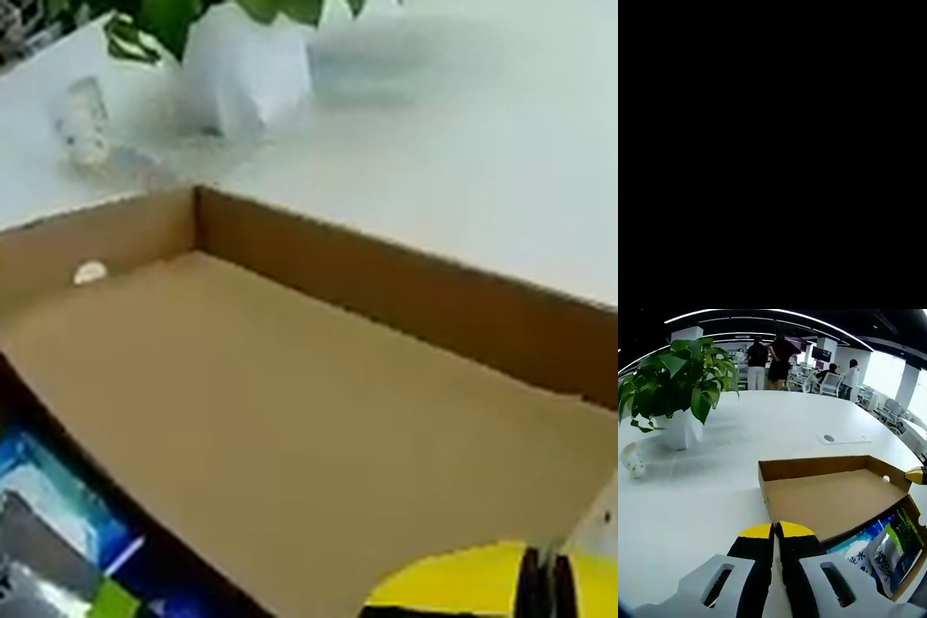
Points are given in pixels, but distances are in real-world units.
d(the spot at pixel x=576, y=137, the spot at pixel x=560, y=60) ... 0.164 m
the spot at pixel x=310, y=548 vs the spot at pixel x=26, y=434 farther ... The spot at pixel x=26, y=434
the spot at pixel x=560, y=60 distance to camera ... 0.548 m
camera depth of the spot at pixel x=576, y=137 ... 0.433 m
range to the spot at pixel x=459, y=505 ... 0.190 m
